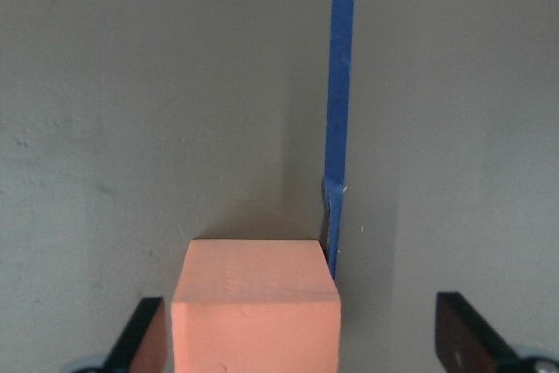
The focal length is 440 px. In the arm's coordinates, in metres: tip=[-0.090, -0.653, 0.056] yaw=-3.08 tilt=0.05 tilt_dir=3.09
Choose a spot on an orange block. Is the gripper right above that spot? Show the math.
Orange block: pixel (255, 309)
Spot straight below the gripper: (297, 305)
Gap right in the picture ≈ -0.015 m
Gap up in the picture ≈ 0.003 m
Picture right, in the arm's axes = (cos(yaw), sin(yaw)) = (cos(-3.08), sin(-3.08)) = (-0.998, -0.062)
Picture up, in the arm's axes = (-sin(yaw), cos(yaw)) = (0.062, -0.998)
Move = gap right × picture right + gap up × picture up = -0.015 × (-0.998, -0.062) + 0.003 × (0.062, -0.998) = (0.015, -0.002) m
New position = tip + move = (-0.090, -0.653) + (0.015, -0.002) = (-0.075, -0.655) m
Length of the move = √(0.015² + (-0.002)²) = 0.015 m
Lined up (within 0.02 m)? 0.015 < 0.02, so yes
